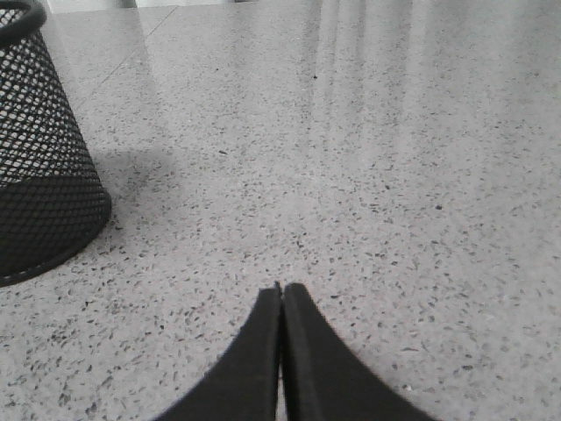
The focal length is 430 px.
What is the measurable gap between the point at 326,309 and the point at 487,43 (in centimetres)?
31.3

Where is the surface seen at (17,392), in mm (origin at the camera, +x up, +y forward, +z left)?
(-64, 146, 90)

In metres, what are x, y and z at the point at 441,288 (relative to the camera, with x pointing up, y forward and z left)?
(-0.034, 0.167, -0.061)

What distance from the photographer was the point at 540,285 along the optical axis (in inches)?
6.49

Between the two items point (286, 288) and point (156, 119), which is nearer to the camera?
point (286, 288)

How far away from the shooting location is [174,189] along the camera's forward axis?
23.4 cm

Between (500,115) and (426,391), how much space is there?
19.8 centimetres

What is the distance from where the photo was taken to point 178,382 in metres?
0.144

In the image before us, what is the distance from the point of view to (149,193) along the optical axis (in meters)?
0.233

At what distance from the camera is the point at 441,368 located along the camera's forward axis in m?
0.141

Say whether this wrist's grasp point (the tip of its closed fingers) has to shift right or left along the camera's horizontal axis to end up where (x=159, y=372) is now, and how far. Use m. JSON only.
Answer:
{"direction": "left", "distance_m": 0.043}

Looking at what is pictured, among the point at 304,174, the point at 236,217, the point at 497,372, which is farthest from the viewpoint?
the point at 304,174

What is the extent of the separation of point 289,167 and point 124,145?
113mm

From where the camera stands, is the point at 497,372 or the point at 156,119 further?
the point at 156,119

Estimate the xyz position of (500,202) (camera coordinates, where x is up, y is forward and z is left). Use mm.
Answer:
(0, 205, -103)

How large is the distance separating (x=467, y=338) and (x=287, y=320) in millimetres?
87

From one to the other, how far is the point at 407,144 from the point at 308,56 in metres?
0.166

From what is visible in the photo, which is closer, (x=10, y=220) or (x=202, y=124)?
(x=10, y=220)

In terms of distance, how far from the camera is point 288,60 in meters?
0.376

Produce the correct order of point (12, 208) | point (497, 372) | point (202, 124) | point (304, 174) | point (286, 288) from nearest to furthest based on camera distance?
point (286, 288) < point (497, 372) < point (12, 208) < point (304, 174) < point (202, 124)

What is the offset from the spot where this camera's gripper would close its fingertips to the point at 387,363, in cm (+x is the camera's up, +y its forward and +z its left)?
(-2.2, 2.6, -3.4)

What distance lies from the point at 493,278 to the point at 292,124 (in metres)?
0.159

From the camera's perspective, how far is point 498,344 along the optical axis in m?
0.147

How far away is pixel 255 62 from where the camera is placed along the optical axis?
1.241 ft

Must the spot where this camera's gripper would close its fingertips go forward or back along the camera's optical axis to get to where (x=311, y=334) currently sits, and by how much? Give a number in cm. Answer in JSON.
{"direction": "back", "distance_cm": 3.1}

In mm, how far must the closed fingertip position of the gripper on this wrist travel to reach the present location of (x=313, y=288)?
55

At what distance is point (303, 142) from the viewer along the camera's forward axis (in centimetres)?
26.3
